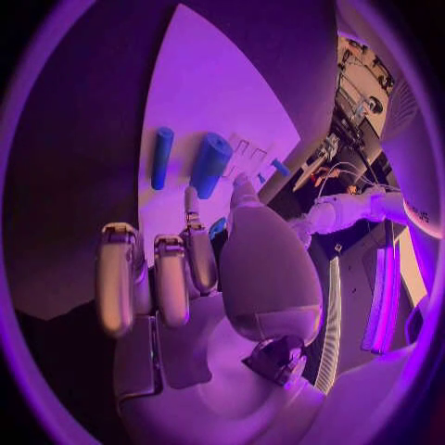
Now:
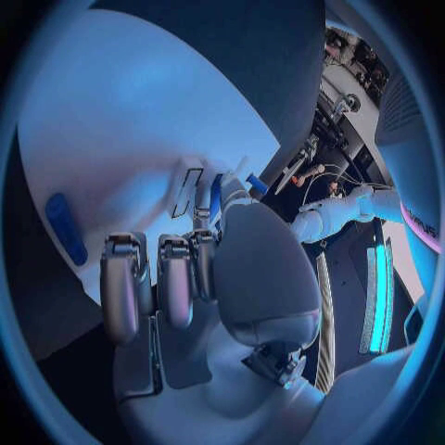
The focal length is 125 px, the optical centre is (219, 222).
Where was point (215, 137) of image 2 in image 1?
[255, 123]
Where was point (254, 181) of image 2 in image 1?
[278, 165]
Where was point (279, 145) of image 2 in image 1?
[299, 138]
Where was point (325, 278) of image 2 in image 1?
[337, 282]
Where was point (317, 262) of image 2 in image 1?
[330, 266]
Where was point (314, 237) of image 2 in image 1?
[328, 228]
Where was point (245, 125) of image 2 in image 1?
[274, 117]
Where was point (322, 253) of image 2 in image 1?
[336, 257]
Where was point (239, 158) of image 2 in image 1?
[268, 142]
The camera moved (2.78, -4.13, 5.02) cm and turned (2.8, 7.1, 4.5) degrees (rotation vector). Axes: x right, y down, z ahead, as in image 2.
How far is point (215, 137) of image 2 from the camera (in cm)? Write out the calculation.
Match in image 1: (255, 123)
Lens distortion: too large to triangulate
Depth ≈ 11.3 cm
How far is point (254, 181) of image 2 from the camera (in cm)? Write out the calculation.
Match in image 1: (278, 165)
Lens distortion: too large to triangulate
Depth ≈ 22.9 cm
